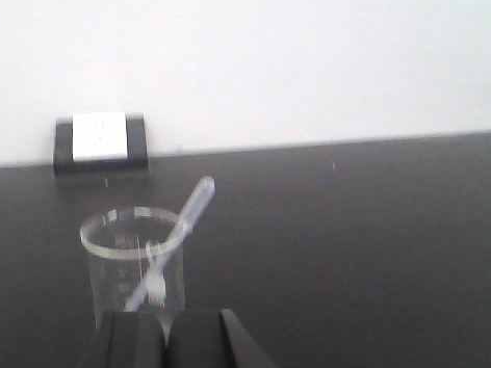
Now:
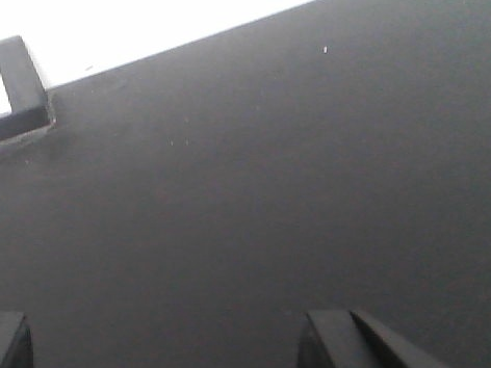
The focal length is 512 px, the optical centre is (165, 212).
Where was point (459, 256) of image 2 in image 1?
[359, 255]
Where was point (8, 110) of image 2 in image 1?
[125, 155]
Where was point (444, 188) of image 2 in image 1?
[367, 231]
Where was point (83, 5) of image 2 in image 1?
[187, 110]
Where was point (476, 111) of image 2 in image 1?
[405, 207]
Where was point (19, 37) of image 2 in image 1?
[142, 114]
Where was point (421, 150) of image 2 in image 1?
[364, 216]
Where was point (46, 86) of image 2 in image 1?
[148, 153]
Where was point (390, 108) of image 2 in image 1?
[356, 197]
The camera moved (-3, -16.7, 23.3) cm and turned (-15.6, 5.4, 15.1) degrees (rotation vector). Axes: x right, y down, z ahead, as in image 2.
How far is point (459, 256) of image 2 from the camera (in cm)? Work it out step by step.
In image 1: (359, 255)
Lens distortion: small
Corrected for the turn = (359, 255) rotated by (15.6, -5.4, -15.1) degrees = (296, 71)
Parallax in y = 71 - 256 = -185 px
Pixels from centre = 71 - 212 = -141 px
Depth = (focal length × move down - pixels from centre × move ahead) / parallax = (512 × (-16.7) - (-141) × 23.3) / (-185) = (-8550.4 - (-3285.3)) / (-185) = -5265.1 / (-185) = 28.5 cm
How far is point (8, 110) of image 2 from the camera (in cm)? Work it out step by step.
In image 1: (125, 155)
Lens distortion: small
Corrected for the turn = (125, 155) rotated by (15.6, -5.4, -15.1) degrees = (38, 26)
Parallax in y = 26 - 110 = -84 px
Pixels from centre = 26 - 212 = -186 px
Depth = (focal length × move down - pixels from centre × move ahead) / parallax = (512 × (-16.7) - (-186) × 23.3) / (-84) = (-8550.4 - (-4333.8)) / (-84) = -4216.6 / (-84) = 50.2 cm
